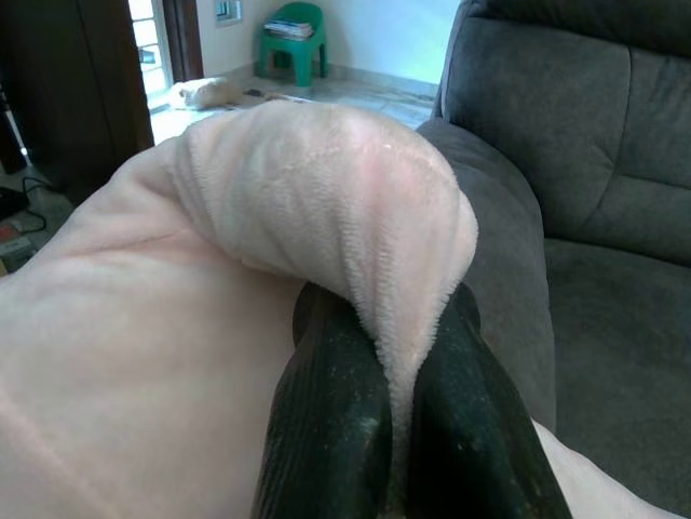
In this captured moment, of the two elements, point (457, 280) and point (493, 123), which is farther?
point (493, 123)

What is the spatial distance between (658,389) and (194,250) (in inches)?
21.83

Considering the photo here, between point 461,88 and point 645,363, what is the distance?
1.659 ft

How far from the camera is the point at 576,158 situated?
70.6 centimetres

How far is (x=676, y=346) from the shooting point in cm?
53.5

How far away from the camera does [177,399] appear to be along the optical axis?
10.1cm

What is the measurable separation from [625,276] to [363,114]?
72.5cm

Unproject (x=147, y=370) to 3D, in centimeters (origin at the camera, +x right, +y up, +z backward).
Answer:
(-4.7, -2.7, -10.1)

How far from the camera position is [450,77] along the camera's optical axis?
2.537 feet

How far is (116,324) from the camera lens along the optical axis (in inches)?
4.07

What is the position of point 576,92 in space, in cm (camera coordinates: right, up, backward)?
(36.1, 25.8, -68.6)

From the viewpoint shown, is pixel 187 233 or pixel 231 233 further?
pixel 187 233

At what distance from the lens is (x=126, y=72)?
32.51 inches

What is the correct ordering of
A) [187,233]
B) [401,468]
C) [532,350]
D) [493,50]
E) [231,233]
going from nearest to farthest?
[401,468] < [231,233] < [187,233] < [532,350] < [493,50]

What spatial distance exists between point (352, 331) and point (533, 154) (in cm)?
74.5

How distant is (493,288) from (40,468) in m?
0.39

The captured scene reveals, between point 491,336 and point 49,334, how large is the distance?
0.34 metres

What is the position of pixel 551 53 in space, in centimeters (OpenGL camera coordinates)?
(32.3, 32.2, -69.1)

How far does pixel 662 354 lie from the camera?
52.3 cm

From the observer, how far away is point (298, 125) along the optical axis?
0.08 meters

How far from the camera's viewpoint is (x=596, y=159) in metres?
0.70

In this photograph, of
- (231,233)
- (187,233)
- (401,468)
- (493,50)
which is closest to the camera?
(401,468)
